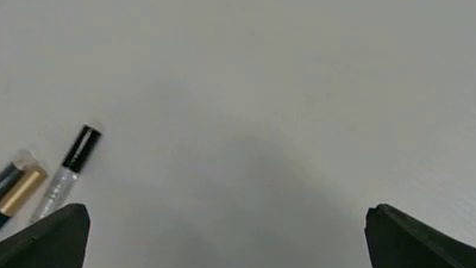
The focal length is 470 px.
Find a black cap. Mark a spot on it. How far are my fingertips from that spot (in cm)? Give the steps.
Where the fingertips would meet: at (226, 214), depth ≈ 14.9 cm
Black cap: at (79, 153), depth ≈ 33.4 cm
Forward = object depth − fingertip depth = 33.4 − 14.9 = 18.5 cm
Right of the fingertips ≈ -10.8 cm
Down from the fingertips ≈ -1.7 cm
Total distance = √(forward² + right² + down²) = √(18.5² + (-10.8)² + (-1.7)²) = 21.5 cm
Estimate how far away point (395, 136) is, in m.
0.296
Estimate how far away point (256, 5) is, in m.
0.340
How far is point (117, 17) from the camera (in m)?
0.364
